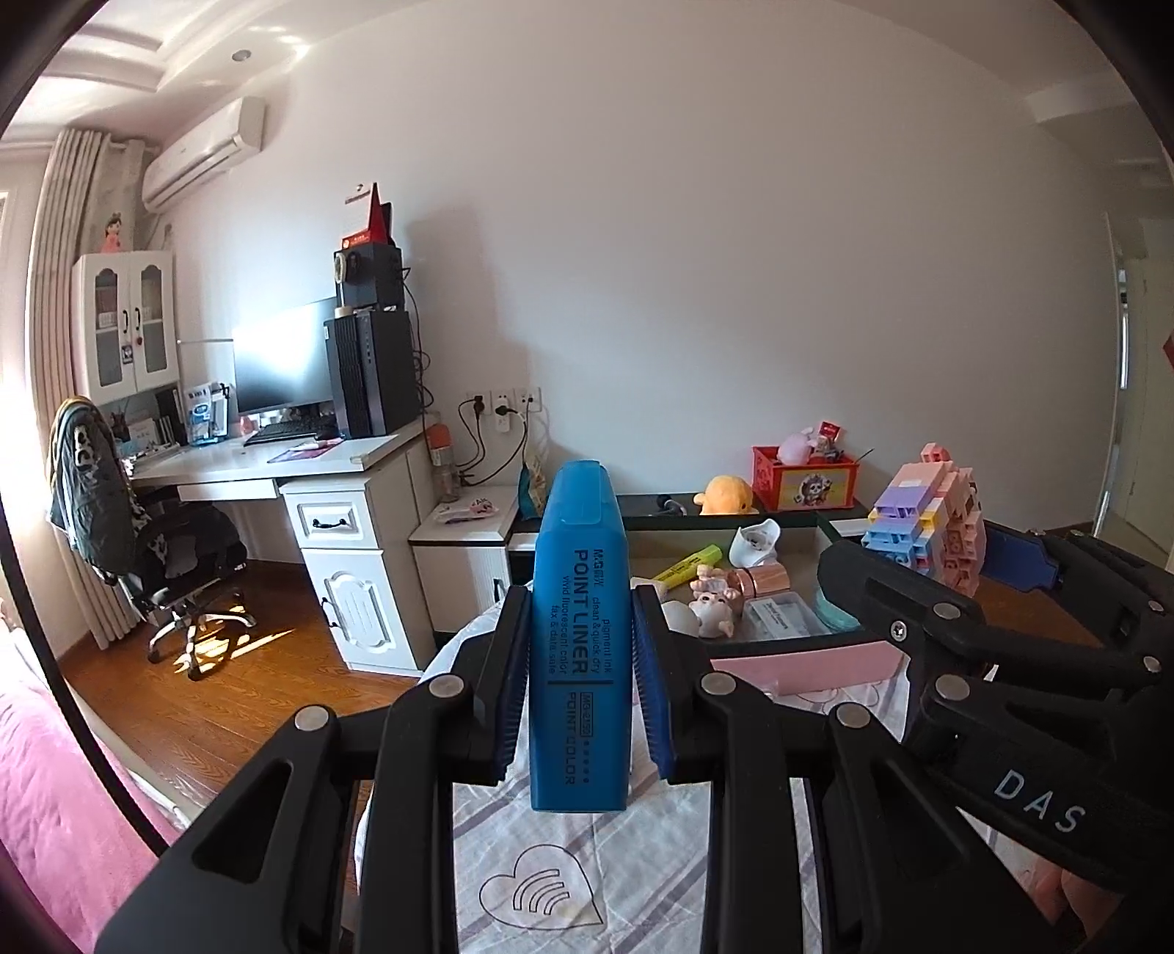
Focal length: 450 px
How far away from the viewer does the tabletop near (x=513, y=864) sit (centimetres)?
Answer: Its depth is about 19.2 centimetres.
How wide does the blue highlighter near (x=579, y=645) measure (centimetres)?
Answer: I'd estimate 2.4 centimetres.
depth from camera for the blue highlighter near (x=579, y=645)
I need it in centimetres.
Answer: Estimated at 10.2 centimetres.
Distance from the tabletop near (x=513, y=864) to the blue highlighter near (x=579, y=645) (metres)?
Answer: About 0.209 metres.
